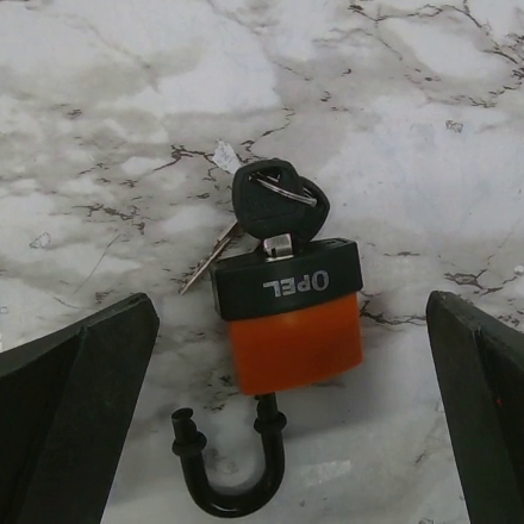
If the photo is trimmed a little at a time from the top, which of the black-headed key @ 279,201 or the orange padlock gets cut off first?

the black-headed key

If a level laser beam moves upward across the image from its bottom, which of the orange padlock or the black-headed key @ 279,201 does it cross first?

the orange padlock

